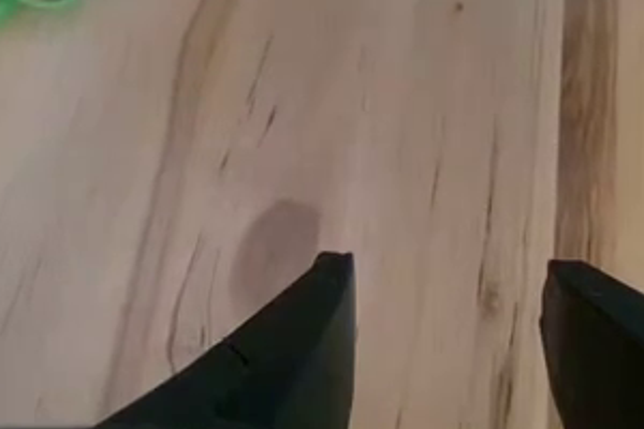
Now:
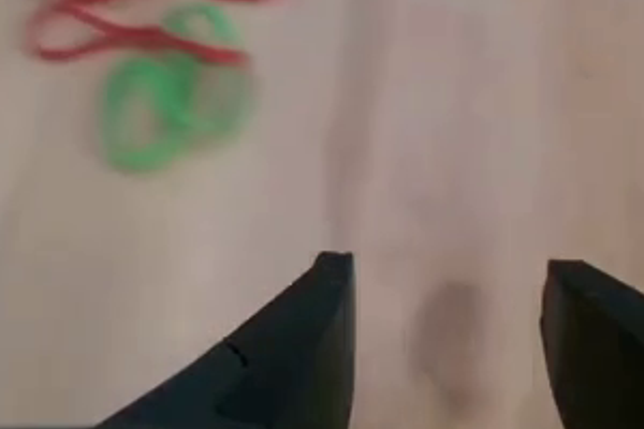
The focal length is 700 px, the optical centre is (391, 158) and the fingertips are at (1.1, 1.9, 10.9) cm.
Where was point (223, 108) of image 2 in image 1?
out of view
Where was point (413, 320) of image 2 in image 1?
[243, 235]
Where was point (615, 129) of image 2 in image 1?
[482, 69]
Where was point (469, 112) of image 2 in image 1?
[334, 30]
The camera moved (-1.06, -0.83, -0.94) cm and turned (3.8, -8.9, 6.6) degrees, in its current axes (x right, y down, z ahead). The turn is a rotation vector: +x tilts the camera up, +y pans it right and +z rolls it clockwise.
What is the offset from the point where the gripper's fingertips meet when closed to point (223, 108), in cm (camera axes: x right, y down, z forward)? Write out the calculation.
Same point in image 1: out of view, so can't triangulate
Depth by eye ≈ 19.1 cm
Right of the camera = (x - centre x) × depth / focal length = (223 - 391) × 19.1 / 700 = -4.6 cm
Down from the camera = (y - centre y) × depth / focal length = (108 - 158) × 19.1 / 700 = -1.4 cm
Offset = (right, down, depth) - fingertips = (-4.6, -1.4, 19.1) - (1.1, 1.9, 10.9) = (-5.7, -3.3, 8.2) cm
Would the fingertips close on that exact spot? no
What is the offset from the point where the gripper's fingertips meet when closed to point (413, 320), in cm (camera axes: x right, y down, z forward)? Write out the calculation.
Same point in image 1: (243, 235)
Lens distortion: small
With the camera's turn undone = (243, 235) rotated by (-3.8, 8.9, -6.6) degrees = (365, 291)
Parallax in x = 365 - 413 = -48 px
Pixels from centre = 365 - 391 = -26 px
Depth = (focal length × move right - pixels from centre × move ahead) / parallax = (700 × (-1.06) - (-26) × (-0.94)) / (-48) = (-742 - 24.44) / (-48) = -766.44 / (-48) = 16.0 cm
Right of the camera = (x - centre x) × depth / focal length = (413 - 391) × 16.0 / 700 = 0.5 cm
Down from the camera = (y - centre y) × depth / focal length = (320 - 158) × 16.0 / 700 = 3.7 cm
Offset = (right, down, depth) - fingertips = (0.5, 3.7, 16.0) - (1.1, 1.9, 10.9) = (-0.6, 1.8, 5.1) cm
Would the fingertips close on that exact spot? no
